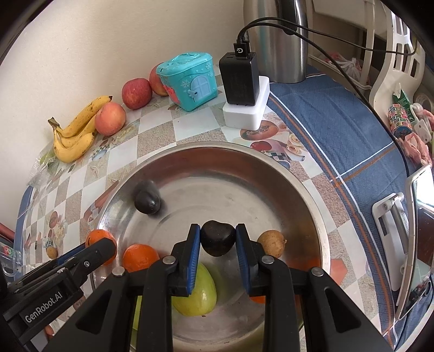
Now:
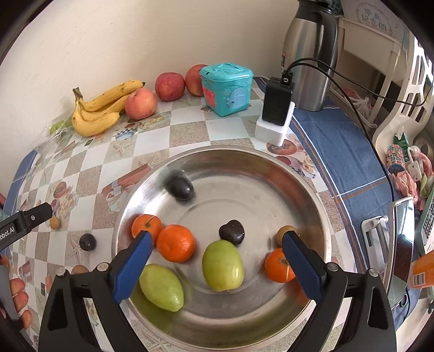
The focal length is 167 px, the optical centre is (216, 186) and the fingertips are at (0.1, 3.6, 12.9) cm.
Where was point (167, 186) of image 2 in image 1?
[134, 201]
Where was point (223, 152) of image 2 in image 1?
[184, 152]
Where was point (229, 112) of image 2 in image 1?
[197, 105]
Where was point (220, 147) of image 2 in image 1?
[179, 148]
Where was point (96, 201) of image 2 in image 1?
[80, 226]
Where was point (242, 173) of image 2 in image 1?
[211, 172]
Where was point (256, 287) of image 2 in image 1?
[239, 307]
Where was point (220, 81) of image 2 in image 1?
[173, 74]
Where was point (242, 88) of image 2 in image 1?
[202, 75]
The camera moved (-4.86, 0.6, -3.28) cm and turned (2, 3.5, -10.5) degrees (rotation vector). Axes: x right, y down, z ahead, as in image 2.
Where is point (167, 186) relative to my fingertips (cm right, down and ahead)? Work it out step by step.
Match in image 1: (134, 201)
Lens distortion: too large to triangulate
Depth ≈ 20.7 cm
Right of the camera = (x − centre x) × depth / focal length = (167 − 216) × 20.7 / 167 = -6.1 cm
Down from the camera = (y − centre y) × depth / focal length = (186 − 186) × 20.7 / 167 = 0.0 cm
Offset = (right, down, depth) − fingertips = (-6.1, 0.0, 20.7) − (0.1, 3.6, 12.9) = (-6.2, -3.6, 7.8) cm
Between the fingers? no
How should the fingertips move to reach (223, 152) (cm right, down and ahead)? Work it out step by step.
Match in image 1: (184, 152)
Lens distortion: small
With the camera's turn undone = (184, 152) rotated by (-2, -3.5, 10.5) degrees = (180, 151)
Shift in x = 180 − 223 = -43 px
Pixels from centre = 180 − 216 = -36 px
Depth = (focal length × move right − pixels from centre × move ahead) / shift = (167 × (-4.86) − (-36) × (-3.28)) / (-43) = (-811.62 − 118.08) / (-43) = -929.7 / (-43) = 21.6 cm
Right of the camera = (x − centre x) × depth / focal length = (223 − 216) × 21.6 / 167 = 0.9 cm
Down from the camera = (y − centre y) × depth / focal length = (152 − 186) × 21.6 / 167 = -4.4 cm
Offset = (right, down, depth) − fingertips = (0.9, -4.4, 21.6) − (0.1, 3.6, 12.9) = (0.8, -8.0, 8.7) cm
Between the fingers? no
